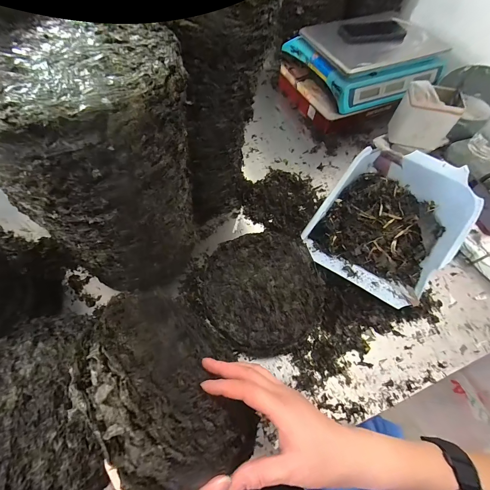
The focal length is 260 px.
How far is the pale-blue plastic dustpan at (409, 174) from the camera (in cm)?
51.9
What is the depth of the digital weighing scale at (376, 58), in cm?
72.9
